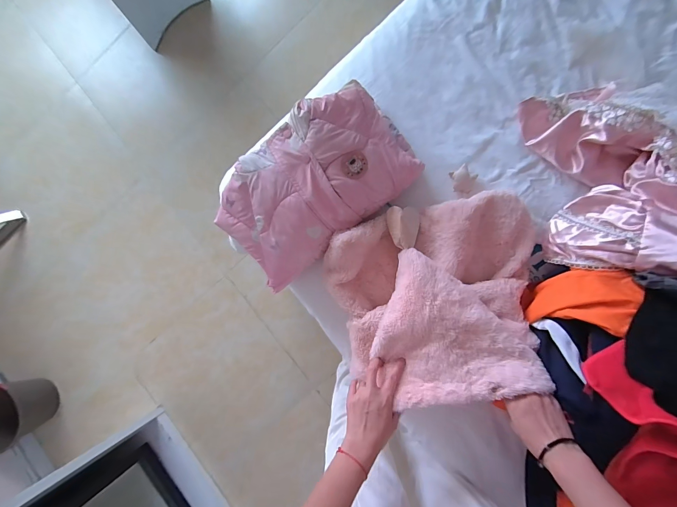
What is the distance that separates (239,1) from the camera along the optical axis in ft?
3.900

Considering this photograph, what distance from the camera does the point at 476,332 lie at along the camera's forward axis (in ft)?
1.654

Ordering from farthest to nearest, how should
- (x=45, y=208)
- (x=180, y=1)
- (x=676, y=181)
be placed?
(x=45, y=208), (x=180, y=1), (x=676, y=181)

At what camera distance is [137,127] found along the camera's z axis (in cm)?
127.2

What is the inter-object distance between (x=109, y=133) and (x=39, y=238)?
1.870ft

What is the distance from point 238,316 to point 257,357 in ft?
0.639

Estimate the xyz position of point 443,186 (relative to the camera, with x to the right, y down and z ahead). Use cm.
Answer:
(21.9, -13.9, 61.6)

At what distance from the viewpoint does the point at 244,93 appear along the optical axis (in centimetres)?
127.1

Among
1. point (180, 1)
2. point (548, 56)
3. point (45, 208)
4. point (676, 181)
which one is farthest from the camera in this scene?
point (45, 208)

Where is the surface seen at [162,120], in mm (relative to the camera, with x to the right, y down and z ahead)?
(-750, -566, 1261)

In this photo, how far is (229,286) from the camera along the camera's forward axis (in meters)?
1.236

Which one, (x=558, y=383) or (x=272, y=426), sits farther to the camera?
(x=272, y=426)

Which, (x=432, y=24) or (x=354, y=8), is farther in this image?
(x=354, y=8)

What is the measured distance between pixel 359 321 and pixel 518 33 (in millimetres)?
667

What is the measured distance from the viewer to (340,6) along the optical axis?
119.1 centimetres

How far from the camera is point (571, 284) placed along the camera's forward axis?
500mm

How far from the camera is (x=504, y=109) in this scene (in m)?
0.606

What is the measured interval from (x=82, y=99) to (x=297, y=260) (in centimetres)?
139.7

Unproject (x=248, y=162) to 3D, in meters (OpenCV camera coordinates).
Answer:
(-0.172, -0.173, 0.567)

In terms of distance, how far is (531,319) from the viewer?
53.4 centimetres

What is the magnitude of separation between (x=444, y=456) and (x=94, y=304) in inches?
60.94

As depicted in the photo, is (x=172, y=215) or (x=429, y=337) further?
(x=172, y=215)

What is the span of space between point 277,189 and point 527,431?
0.569 m
